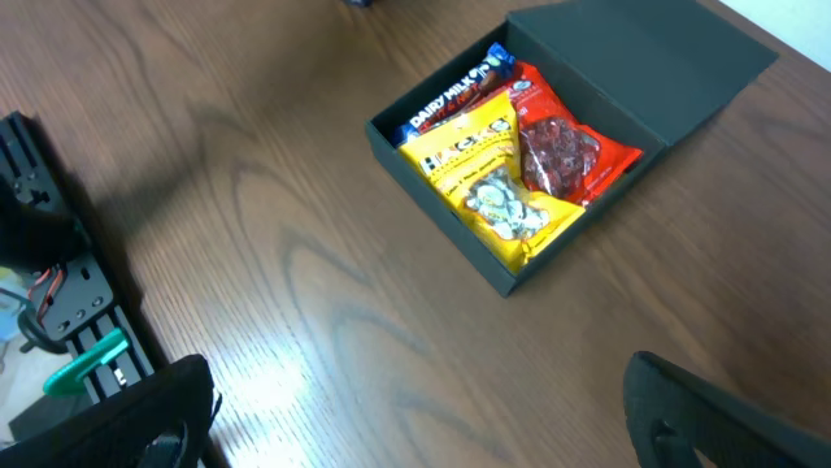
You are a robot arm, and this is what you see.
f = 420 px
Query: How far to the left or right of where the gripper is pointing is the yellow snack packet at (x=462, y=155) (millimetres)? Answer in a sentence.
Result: In the left-right direction, the yellow snack packet at (x=462, y=155) is displaced from the claw by 44mm right.
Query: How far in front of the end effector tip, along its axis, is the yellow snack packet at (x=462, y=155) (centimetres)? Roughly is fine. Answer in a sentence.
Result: Counting only the direction the gripper points, the yellow snack packet at (x=462, y=155) is ahead of the jaw tips by 30cm.
